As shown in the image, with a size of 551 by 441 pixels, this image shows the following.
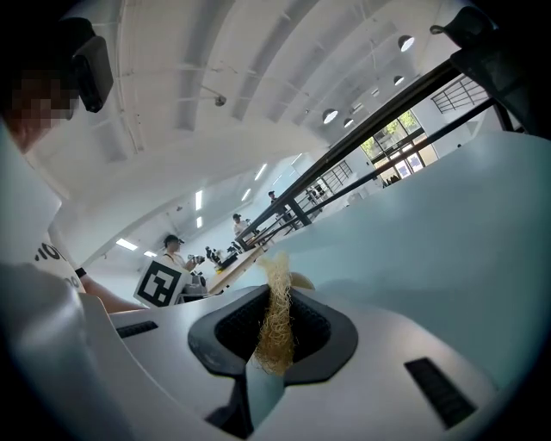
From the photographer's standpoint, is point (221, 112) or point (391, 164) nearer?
point (391, 164)

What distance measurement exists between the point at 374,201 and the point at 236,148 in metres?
3.890

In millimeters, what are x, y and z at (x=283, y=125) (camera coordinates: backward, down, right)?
(-4049, -3484, 243)

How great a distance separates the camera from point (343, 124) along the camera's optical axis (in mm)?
4754

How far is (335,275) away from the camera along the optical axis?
25.7cm

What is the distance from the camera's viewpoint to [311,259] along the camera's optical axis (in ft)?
1.296

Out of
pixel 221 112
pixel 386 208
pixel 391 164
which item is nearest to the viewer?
pixel 386 208

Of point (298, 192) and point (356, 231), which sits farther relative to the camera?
point (298, 192)

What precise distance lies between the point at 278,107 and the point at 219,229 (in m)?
5.618

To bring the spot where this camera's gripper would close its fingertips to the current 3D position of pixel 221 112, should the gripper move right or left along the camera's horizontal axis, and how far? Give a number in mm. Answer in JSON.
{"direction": "left", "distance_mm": 1368}

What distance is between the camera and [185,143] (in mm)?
2466

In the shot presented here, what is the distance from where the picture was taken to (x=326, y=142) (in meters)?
5.852

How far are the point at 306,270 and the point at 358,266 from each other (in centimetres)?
16.0

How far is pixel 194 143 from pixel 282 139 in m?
2.970

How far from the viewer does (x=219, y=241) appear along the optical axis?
579.5cm

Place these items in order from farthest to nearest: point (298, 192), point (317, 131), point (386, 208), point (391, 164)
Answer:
point (317, 131) → point (298, 192) → point (391, 164) → point (386, 208)

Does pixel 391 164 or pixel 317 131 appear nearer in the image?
pixel 391 164

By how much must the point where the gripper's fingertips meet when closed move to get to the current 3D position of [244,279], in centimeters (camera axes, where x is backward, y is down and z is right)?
(-56.3, 26.2, -17.3)

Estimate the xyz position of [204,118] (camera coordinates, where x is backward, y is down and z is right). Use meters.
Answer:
(-2.384, -2.481, -1.732)

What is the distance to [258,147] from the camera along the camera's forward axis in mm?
3789

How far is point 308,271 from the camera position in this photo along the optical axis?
1.128 feet

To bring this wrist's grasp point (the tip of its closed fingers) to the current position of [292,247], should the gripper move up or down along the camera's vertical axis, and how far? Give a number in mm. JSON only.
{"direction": "down", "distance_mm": 72}

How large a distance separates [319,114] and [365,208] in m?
5.883

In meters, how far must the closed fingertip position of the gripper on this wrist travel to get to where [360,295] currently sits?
0.166

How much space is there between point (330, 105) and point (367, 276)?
6136mm

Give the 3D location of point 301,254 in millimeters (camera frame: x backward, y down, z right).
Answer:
(-476, 122, 93)

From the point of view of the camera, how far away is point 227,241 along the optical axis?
19.283 feet
